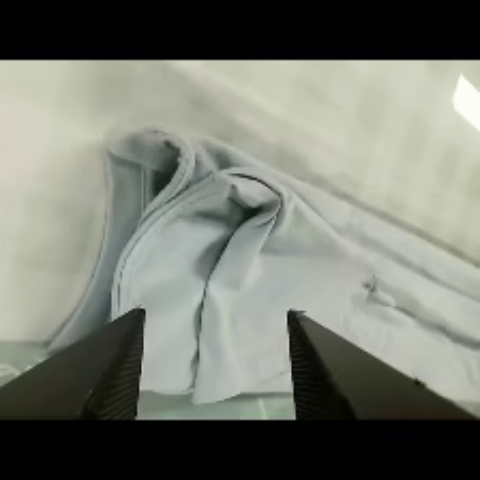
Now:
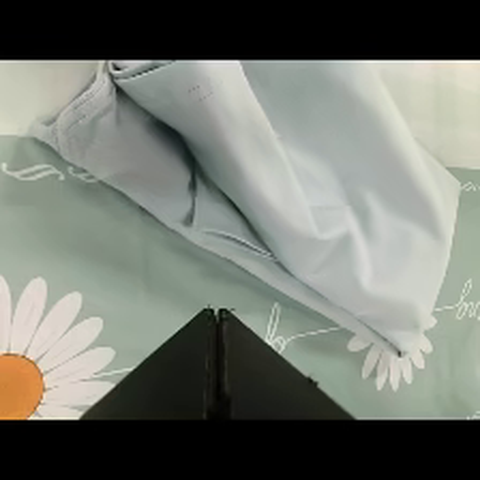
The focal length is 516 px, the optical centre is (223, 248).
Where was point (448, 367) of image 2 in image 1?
out of view
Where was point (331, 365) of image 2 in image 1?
out of view
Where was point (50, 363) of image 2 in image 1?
out of view
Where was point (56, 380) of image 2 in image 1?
out of view
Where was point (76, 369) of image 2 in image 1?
out of view
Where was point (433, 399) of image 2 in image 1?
out of view
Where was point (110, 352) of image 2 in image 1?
out of view
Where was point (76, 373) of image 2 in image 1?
out of view
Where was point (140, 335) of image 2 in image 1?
out of view
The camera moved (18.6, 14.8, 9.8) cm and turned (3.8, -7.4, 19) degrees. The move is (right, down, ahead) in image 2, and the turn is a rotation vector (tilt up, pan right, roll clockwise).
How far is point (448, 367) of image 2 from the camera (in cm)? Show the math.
Match in image 1: out of view, so can't triangulate
Depth by eye ≈ 48.4 cm
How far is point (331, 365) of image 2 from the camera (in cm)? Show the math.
Match in image 1: out of view, so can't triangulate
Depth by eye ≈ 39.6 cm
